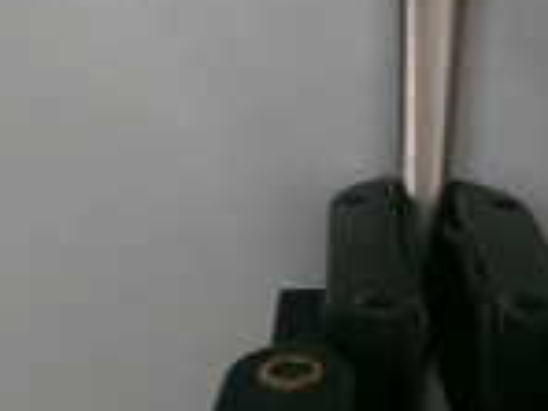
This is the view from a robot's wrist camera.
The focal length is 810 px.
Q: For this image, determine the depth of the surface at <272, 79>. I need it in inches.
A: 4.3in
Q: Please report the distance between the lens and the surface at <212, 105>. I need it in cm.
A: 10.9cm
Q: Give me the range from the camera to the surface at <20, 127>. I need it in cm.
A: 11.2cm
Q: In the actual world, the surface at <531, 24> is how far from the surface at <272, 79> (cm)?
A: 3.5cm
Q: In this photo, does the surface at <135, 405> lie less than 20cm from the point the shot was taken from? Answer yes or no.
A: Yes
